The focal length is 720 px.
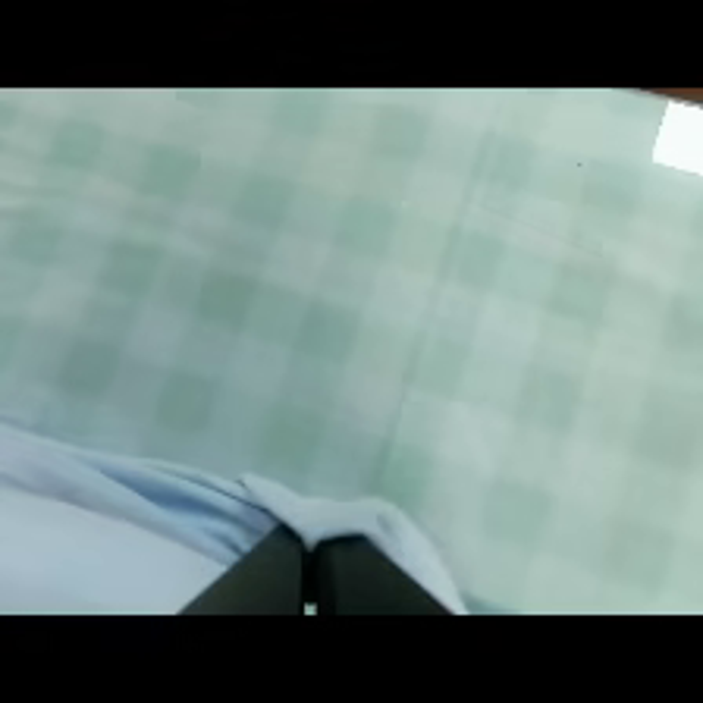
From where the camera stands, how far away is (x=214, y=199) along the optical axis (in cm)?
55.6

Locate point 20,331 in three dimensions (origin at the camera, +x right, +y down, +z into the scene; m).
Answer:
(-0.217, -0.045, 0.548)

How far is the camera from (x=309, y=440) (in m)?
0.510

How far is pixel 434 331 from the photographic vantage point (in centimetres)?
51.7

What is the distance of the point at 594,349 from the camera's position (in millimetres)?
503

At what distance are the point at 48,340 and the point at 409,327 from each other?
0.271 metres

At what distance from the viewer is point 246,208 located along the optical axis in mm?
552

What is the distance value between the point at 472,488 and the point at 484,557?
0.046 metres

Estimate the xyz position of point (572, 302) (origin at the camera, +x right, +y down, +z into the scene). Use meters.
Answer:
(0.190, -0.062, 0.511)

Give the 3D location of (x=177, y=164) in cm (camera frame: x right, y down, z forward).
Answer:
(-10.1, -17.8, 56.6)

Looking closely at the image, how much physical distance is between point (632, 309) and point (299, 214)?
249 mm

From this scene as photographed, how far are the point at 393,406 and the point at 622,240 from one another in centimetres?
20.3

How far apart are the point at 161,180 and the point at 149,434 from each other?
201 mm

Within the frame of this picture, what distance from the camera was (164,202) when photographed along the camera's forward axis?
56.0cm

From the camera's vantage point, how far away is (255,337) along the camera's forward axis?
52.9cm

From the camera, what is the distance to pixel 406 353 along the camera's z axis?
1.692 feet

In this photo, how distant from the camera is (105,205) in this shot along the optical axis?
56.4 cm

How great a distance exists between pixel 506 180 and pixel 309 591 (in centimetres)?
43.0
